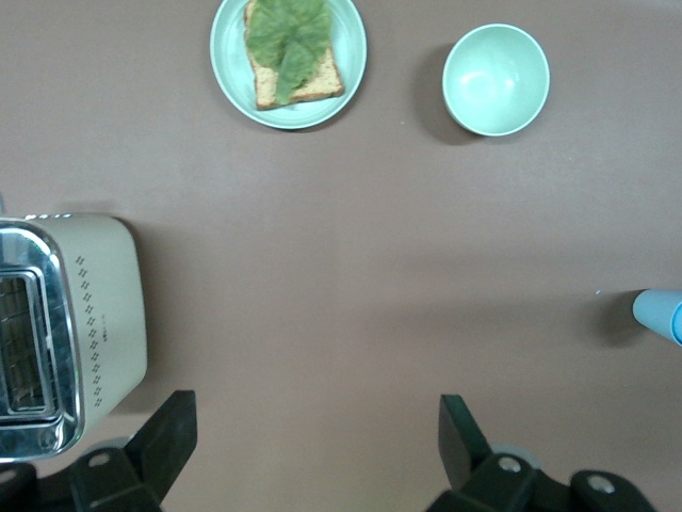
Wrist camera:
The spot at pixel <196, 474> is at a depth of 62.5 centimeters.
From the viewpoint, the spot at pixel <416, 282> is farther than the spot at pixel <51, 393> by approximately 17.6 centimeters.
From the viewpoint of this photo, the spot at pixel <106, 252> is 48.7 centimeters away.
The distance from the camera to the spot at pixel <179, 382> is 60.5 centimeters.
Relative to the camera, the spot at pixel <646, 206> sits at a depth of 59.7 centimeters.
